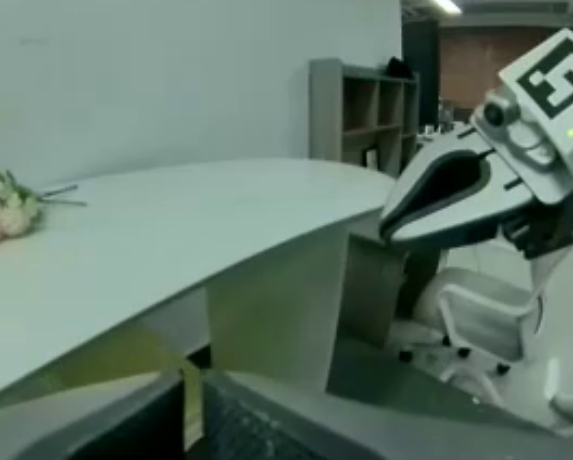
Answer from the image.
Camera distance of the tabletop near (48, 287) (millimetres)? About 246 millimetres from the camera.
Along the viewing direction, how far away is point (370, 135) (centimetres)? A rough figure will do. Close to 155 centimetres.
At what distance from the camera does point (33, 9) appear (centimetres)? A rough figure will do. Depth: 43 centimetres.
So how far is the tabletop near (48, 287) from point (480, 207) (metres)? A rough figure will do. Straight line: 0.35 metres.
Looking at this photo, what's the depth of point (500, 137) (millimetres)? It's 229 millimetres away.
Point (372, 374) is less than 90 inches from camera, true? yep
